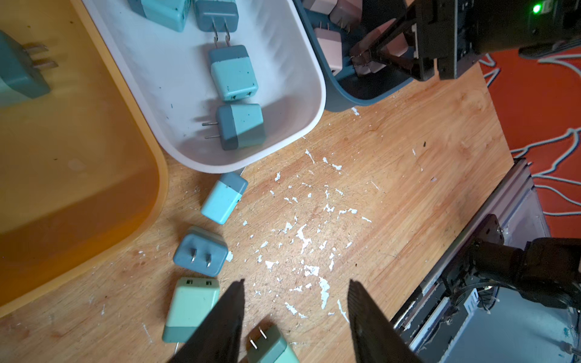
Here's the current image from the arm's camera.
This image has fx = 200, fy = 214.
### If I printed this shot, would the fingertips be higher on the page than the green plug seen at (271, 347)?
Yes.

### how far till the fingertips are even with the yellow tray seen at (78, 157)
4.2 inches ahead.

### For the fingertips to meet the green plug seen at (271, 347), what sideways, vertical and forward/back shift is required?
0.9 inches left, 6.3 inches down and 2.0 inches forward, gripper frame.

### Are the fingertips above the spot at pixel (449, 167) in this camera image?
No.

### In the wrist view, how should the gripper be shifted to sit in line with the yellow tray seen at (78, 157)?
I'd say 7.5 inches left and 0.8 inches up.

